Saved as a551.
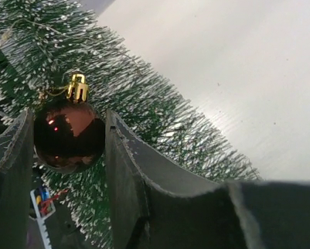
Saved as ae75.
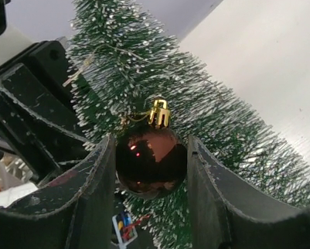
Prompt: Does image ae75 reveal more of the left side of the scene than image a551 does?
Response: yes

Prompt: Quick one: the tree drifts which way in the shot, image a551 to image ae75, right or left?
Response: right

